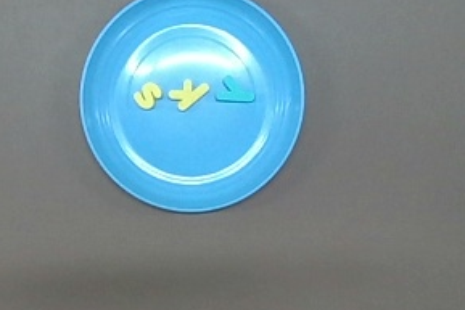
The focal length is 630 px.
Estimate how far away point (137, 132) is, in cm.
57.0
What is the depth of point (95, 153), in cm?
56.0
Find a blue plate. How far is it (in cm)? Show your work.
Pixel: (192, 188)
Edges: (79, 98), (304, 98)
Span in pixels = 304 − 79 = 225 px
True span ≈ 19.9 cm
Depth = focal length × true span / span in pixels = 630 × 19.9 / 225 = 55.7 cm
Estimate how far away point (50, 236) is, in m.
0.597
